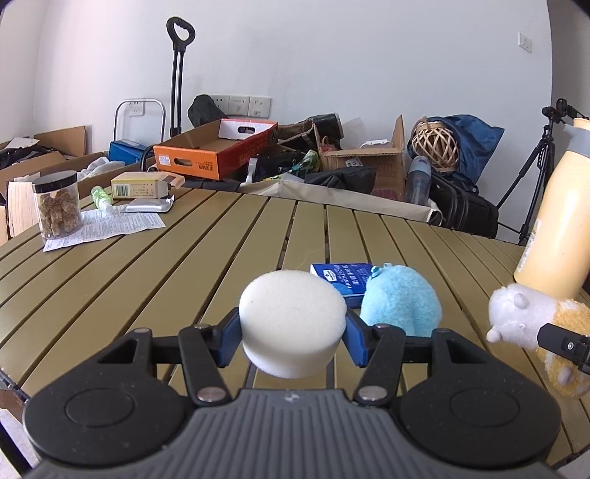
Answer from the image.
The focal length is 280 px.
| the round white sponge seen at (291,321) z distance from camera | 4.8 in |
| range to the surface at (410,174) | 28.2 in |
| the foil pack seen at (148,206) vs the blue tissue pack seen at (341,278) closest | The blue tissue pack |
| the slatted table seen at (148,280) distance from viewpoint | 10.8 in |
| true distance the foil pack seen at (148,206) to the light blue plush toy seen at (400,302) | 17.2 in |
| estimated depth of the light blue plush toy seen at (400,302) | 8.9 in |
| estimated depth of the small green bottle seen at (101,197) | 16.6 in |
| estimated depth of the surface at (65,193) | 12.4 in |
